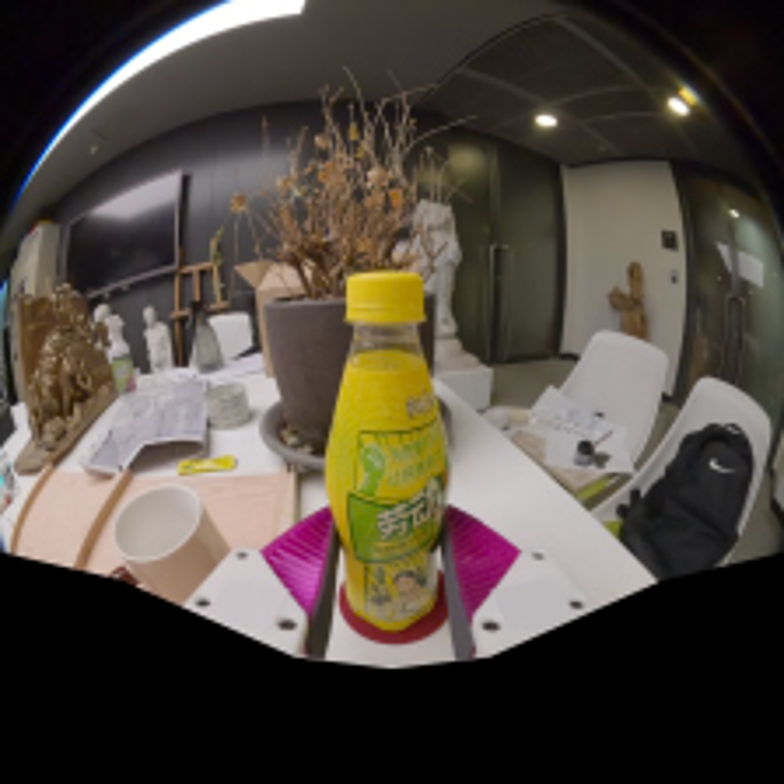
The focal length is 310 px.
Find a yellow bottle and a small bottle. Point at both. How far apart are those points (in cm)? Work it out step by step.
Yellow bottle: at (386, 470), depth ≈ 11.8 cm
Small bottle: at (208, 358), depth ≈ 75.9 cm
Difference in the image plane ≈ 53.8 cm
Depth difference = 75.9 - 11.8 = 64.1 cm
Distance = sqrt(difference in the image plane^2 + depth difference^2) = sqrt(53.8^2 + 64.1^2) = 83.7 cm
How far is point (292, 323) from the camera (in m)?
0.304
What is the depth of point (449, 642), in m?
0.161
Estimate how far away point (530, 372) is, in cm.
313.6
